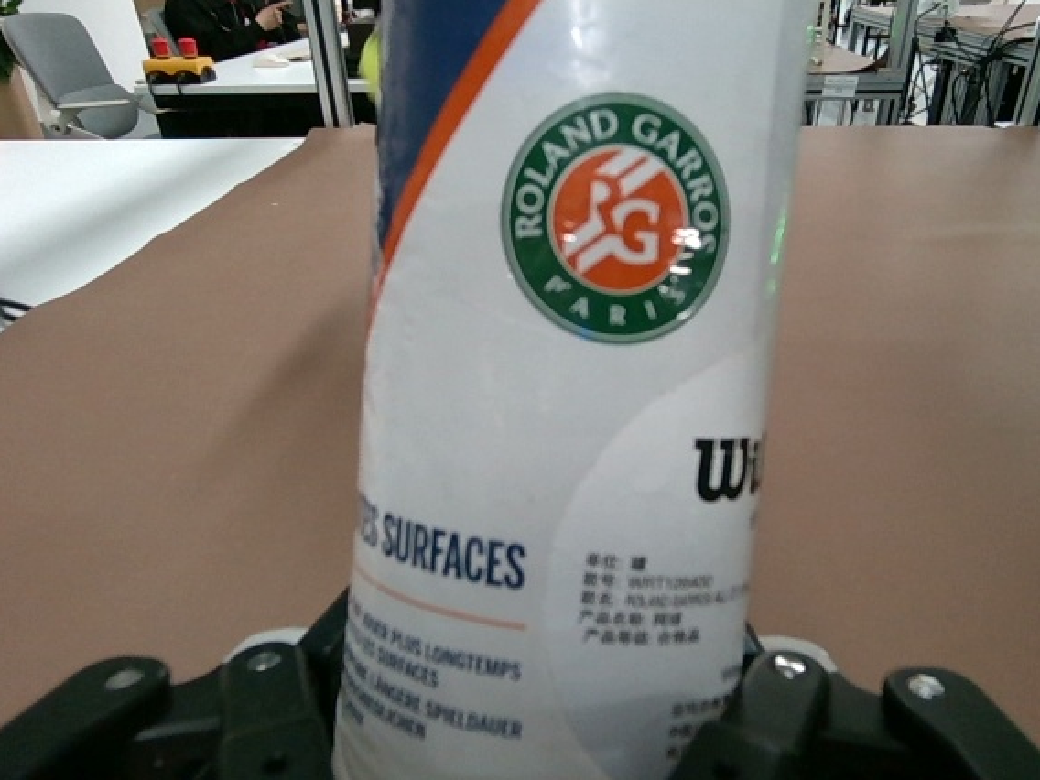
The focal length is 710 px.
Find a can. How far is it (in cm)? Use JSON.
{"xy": [595, 57], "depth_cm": 8.0}
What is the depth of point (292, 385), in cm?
49.7
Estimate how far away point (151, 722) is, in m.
0.101
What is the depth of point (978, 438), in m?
0.434
